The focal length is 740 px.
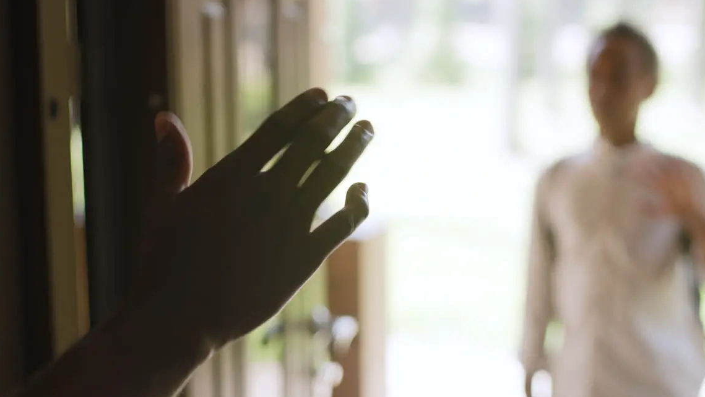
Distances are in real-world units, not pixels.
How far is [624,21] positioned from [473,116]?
8.36 ft

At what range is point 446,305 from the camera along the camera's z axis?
4.11 m

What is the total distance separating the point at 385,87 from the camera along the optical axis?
4.22 metres

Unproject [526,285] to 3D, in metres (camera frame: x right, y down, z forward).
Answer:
(0.36, 0.18, 1.55)

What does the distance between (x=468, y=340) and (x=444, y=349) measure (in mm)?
163

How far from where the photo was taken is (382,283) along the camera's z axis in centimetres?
205

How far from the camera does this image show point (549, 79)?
3734mm

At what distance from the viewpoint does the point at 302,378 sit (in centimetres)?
142

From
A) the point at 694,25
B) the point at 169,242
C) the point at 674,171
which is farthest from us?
the point at 694,25

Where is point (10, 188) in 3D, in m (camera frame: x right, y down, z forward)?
(-0.38, -0.01, 0.83)

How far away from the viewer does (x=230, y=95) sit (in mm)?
1142

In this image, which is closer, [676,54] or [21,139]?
[21,139]

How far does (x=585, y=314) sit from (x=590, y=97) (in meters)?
0.41

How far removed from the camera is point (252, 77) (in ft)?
4.06

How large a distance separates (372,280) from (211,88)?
960mm

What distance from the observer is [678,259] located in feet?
4.44

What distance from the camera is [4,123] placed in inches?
32.1

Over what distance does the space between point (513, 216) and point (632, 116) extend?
2.95 metres

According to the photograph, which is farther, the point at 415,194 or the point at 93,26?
the point at 415,194

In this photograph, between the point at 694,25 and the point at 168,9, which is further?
the point at 694,25

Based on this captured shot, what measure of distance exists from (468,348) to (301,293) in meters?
2.53

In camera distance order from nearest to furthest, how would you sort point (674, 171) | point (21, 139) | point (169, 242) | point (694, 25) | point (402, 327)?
1. point (169, 242)
2. point (21, 139)
3. point (674, 171)
4. point (694, 25)
5. point (402, 327)

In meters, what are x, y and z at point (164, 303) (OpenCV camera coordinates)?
(-0.11, 0.06, 0.44)
